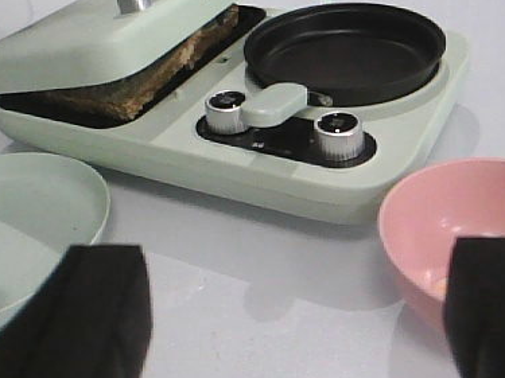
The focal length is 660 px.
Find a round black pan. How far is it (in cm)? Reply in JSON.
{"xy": [358, 53], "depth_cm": 57.3}
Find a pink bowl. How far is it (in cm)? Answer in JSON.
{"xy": [481, 197], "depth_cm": 41.3}
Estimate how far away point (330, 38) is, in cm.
60.1
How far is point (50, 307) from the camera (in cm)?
8.7
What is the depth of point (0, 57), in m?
0.508
